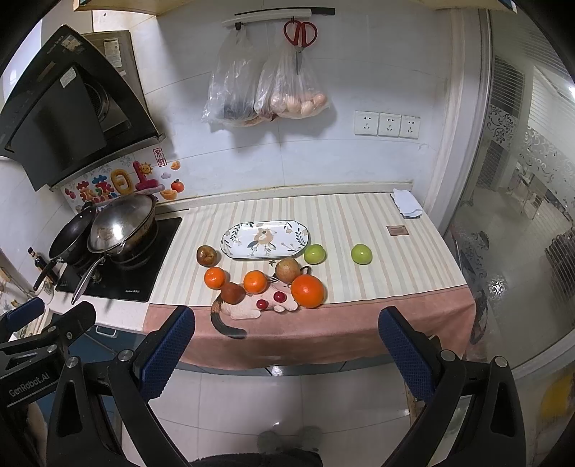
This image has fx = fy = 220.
From the camera, how far is the oval plate seen at (x=237, y=247), in mm? No need to be exact. Digits only.
Answer:
700
The spot at (x=240, y=310) or the spot at (x=160, y=165): which one is farther away from the camera?
Answer:
spot at (x=160, y=165)
From the camera, how far is the spot at (x=310, y=397), in mm? No need to be exact. Digits only.
Answer:
979
Compute the depth of the spot at (x=318, y=126) in camera coordinates. [mm] No need to be exact. Digits only.
Answer:
680
The spot at (x=167, y=85) vs the spot at (x=243, y=384): is the first one farther from the camera? Yes or no?
Answer:
no
At what distance from the camera does the spot at (x=377, y=77) appear, in mm? No need to be exact. Digits only.
Answer:
525
